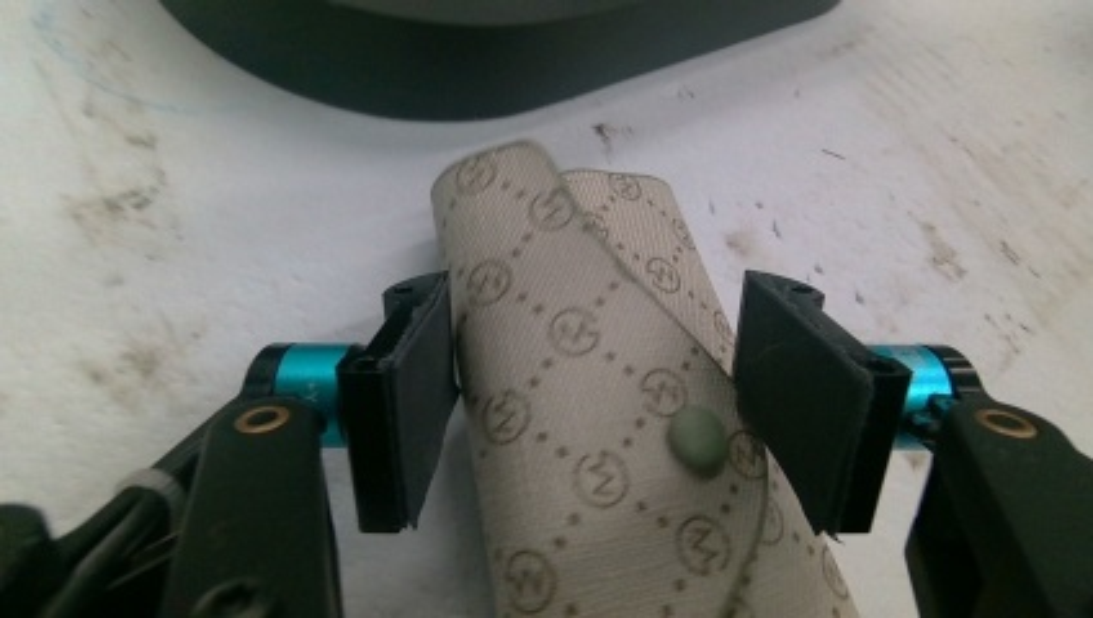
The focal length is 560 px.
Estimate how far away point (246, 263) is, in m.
0.119
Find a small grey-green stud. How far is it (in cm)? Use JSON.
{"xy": [699, 441], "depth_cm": 8.8}
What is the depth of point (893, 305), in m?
0.162
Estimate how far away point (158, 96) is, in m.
0.133
